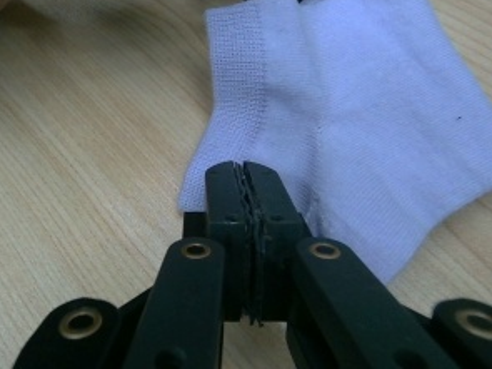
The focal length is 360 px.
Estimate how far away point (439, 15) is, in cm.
14.0
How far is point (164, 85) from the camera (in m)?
0.136
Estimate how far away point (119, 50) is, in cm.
14.5
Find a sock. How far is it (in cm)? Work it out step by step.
Pixel: (352, 106)
Endpoints: (246, 2), (401, 267)
Span in pixels = sqrt((401 - 246)**2 + (267 - 2)**2) = 307 px
Actual span ~ 8.7 cm
Distance = focal length * actual span / span in pixels = 360 * 8.7 / 307 = 10.2 cm
